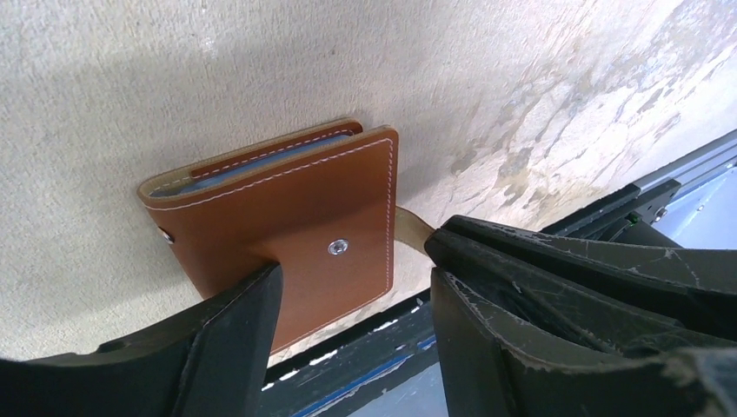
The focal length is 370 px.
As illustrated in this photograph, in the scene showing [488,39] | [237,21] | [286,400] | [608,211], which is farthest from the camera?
[608,211]

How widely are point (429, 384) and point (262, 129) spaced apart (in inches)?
13.55

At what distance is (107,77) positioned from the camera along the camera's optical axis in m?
0.088

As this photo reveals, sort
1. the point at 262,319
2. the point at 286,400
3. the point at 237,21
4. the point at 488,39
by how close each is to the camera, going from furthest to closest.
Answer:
the point at 286,400 > the point at 488,39 > the point at 262,319 > the point at 237,21

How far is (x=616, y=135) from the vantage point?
0.853 feet

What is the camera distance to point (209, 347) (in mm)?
81

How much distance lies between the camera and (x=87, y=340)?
0.439 ft

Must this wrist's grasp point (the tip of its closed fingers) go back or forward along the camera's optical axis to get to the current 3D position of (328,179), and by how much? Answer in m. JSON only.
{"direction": "back", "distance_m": 0.020}

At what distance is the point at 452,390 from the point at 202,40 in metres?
0.116

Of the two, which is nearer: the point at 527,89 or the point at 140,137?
the point at 140,137

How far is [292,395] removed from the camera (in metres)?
0.242

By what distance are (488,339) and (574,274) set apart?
0.190 feet

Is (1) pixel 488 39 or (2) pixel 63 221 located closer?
(2) pixel 63 221

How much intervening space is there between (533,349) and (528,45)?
5.25 inches

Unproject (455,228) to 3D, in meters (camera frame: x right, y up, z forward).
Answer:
(0.033, -0.007, 0.151)

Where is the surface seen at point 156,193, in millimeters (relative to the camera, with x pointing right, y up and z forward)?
(-63, 5, 107)

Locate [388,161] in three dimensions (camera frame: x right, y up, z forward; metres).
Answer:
(0.005, 0.018, 0.137)

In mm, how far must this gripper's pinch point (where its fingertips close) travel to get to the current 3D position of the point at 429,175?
61

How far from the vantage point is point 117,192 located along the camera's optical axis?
0.349 ft

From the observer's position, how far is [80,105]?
3.51 inches

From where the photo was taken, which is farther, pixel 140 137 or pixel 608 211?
pixel 608 211

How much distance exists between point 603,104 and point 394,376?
0.824ft

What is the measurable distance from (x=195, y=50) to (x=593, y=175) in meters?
0.285

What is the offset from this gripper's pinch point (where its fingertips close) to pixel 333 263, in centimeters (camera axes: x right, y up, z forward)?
(-0.9, 0.2, 1.1)

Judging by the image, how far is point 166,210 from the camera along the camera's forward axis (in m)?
0.106

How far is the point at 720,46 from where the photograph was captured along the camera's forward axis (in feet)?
0.841

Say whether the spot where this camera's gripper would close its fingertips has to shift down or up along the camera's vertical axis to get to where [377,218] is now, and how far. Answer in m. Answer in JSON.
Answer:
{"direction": "up", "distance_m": 0.022}
